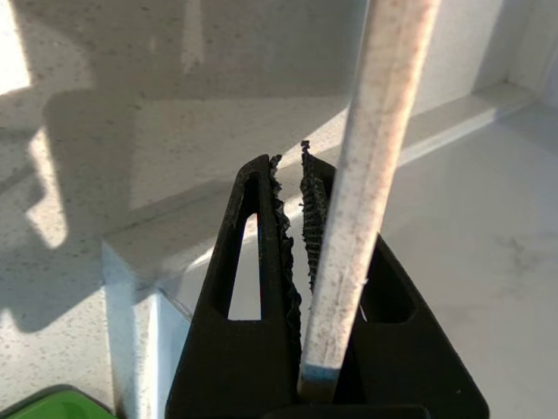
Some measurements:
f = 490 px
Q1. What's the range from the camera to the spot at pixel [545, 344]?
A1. 33.8 centimeters

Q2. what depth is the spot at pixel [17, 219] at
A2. 26.4 centimeters

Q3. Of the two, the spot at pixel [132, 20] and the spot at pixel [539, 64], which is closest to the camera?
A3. The spot at pixel [132, 20]

